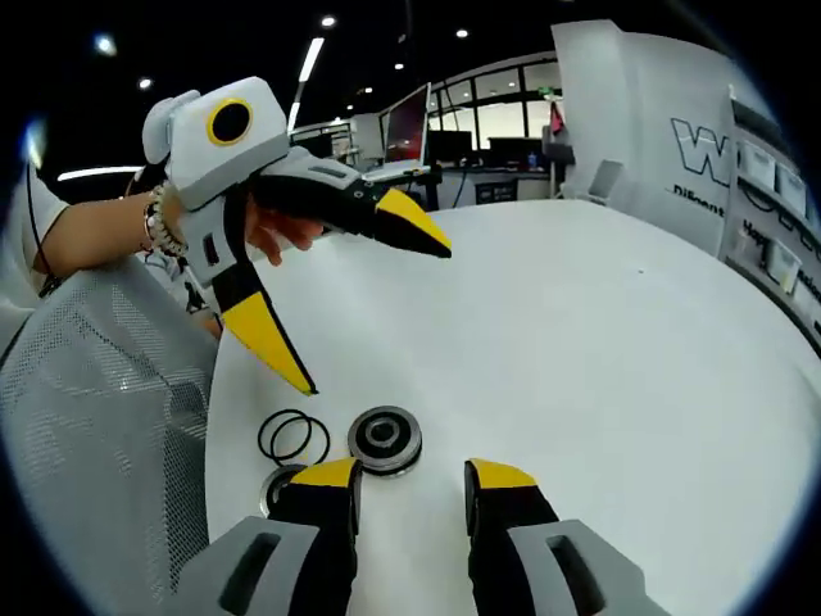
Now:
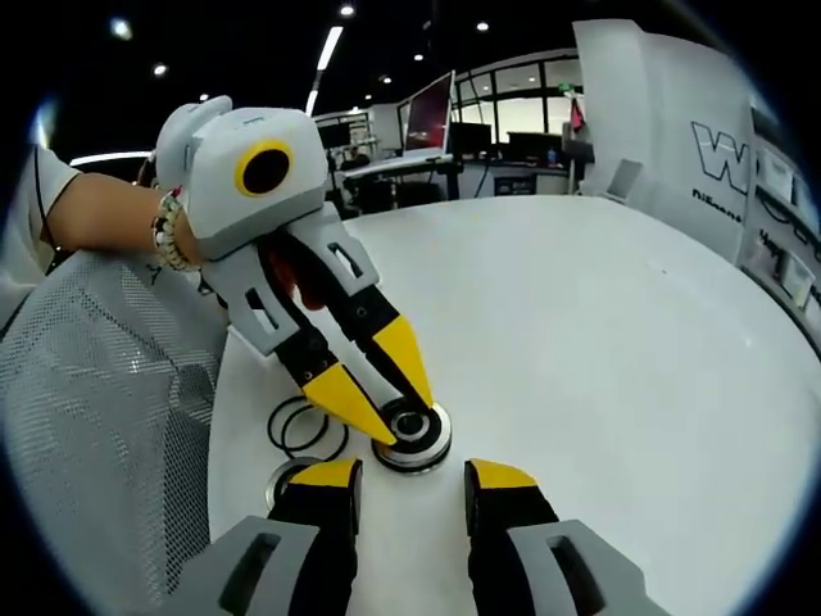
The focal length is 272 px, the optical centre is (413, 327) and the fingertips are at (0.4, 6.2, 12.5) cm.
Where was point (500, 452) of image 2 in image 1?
[494, 452]
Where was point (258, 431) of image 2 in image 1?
[249, 442]
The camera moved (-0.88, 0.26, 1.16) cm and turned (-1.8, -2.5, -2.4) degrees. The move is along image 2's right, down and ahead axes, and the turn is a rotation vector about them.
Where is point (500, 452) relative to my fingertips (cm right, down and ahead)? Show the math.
Same point in image 1: (494, 452)
Lens distortion: too large to triangulate
Depth: about 13.2 cm
Right of the camera: about 4.8 cm
Down from the camera: about 6.8 cm
From the fingertips = (right, down, depth) - fingertips = (4.8, 6.8, 13.2) - (0.4, 6.2, 12.5) = (4.4, 0.6, 0.7) cm
Between the fingers? maybe
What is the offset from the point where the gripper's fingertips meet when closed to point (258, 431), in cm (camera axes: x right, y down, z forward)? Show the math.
Same point in image 1: (249, 442)
Lens distortion: too large to triangulate
Depth: about 15.0 cm
Right of the camera: about -10.3 cm
Down from the camera: about 6.9 cm
From the fingertips = (right, down, depth) - fingertips = (-10.3, 6.9, 15.0) - (0.4, 6.2, 12.5) = (-10.7, 0.7, 2.5) cm
Between the fingers? no
